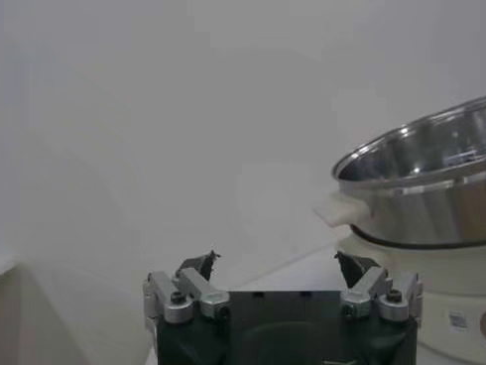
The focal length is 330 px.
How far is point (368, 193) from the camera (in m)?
0.336
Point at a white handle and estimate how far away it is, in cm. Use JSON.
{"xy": [342, 209], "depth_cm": 35.7}
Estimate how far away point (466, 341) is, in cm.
31.8
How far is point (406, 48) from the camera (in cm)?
67.9
